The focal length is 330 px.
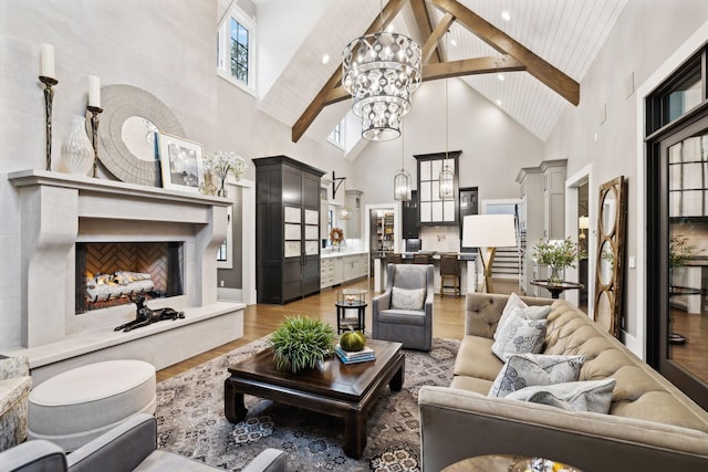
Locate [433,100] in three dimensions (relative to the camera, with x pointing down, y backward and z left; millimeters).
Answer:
(-3936, -9562, -2288)

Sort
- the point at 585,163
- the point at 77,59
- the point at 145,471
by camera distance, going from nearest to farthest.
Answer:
the point at 145,471
the point at 77,59
the point at 585,163

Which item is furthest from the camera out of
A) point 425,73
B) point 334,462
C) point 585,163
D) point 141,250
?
point 425,73

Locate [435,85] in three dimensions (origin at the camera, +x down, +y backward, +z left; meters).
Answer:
(-4.33, -9.52, -2.34)

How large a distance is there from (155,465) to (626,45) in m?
4.92

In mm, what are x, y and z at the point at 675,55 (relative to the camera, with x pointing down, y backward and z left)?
(-1333, -2443, -2375)

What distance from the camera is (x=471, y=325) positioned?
292 centimetres

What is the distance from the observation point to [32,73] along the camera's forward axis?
2561 mm

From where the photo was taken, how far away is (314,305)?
19.7 feet

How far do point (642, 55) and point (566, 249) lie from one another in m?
1.94

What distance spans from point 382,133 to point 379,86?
0.36 m

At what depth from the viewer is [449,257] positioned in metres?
6.67

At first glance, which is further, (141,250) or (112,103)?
(141,250)

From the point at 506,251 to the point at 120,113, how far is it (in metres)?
10.1

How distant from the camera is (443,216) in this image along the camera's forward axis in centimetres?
923

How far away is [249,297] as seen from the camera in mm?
6047

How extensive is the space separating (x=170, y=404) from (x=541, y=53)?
249 inches

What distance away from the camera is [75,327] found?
283cm

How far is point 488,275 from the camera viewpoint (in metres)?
3.19

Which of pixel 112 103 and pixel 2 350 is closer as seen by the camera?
pixel 2 350

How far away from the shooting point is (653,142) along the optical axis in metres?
2.88

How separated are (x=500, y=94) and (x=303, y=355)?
26.6 ft
